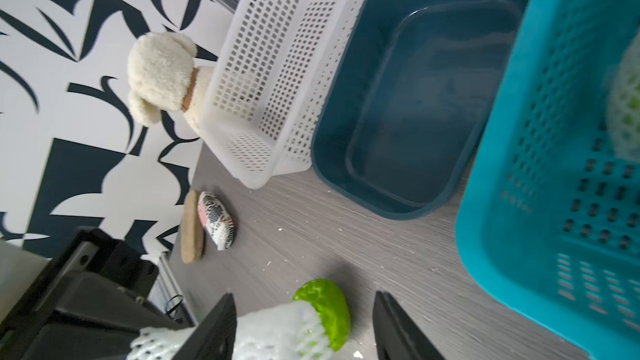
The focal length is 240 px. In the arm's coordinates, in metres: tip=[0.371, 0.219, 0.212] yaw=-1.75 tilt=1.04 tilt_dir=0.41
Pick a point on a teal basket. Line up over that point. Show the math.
Teal basket: at (559, 222)
Going straight down, the gripper lands at: (451, 277)
Error right in the picture ≈ 0.085 m
Error up in the picture ≈ 0.042 m
Picture right, in the arm's axes = (cos(yaw), sin(yaw)) = (cos(-1.75), sin(-1.75)) = (-0.178, -0.984)
Picture up, in the arm's axes = (-sin(yaw), cos(yaw)) = (0.984, -0.178)
Move = error right · picture right + error up · picture up = 0.085 · (-0.178, -0.984) + 0.042 · (0.984, -0.178) = (0.026, -0.091) m
Goal = tip + move = (0.371, 0.219) + (0.026, -0.091) = (0.397, 0.128) m
Length of the move = √(0.026² + (-0.091)²) = 0.095 m
Lined up before the move (within 0.02 m)? 0.095 ≥ 0.02, so no
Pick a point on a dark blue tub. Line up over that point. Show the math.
Dark blue tub: at (420, 73)
Going straight down, the gripper lands at: (451, 277)
Error right in the picture ≈ 0.005 m (as if seen from straight overhead; perspective puts the point's pixel left of the landing spot)
Error up in the picture ≈ 0.211 m
Picture right, in the arm's axes = (cos(yaw), sin(yaw)) = (cos(-1.75), sin(-1.75)) = (-0.178, -0.984)
Picture up, in the arm's axes = (-sin(yaw), cos(yaw)) = (0.984, -0.178)
Move = error right · picture right + error up · picture up = 0.005 · (-0.178, -0.984) + 0.211 · (0.984, -0.178) = (0.207, -0.042) m
Goal = tip + move = (0.371, 0.219) + (0.207, -0.042) = (0.578, 0.177) m
Length of the move = √(0.207² + (-0.042)²) = 0.211 m
Lined up before the move (within 0.02 m)? 0.211 ≥ 0.02, so no
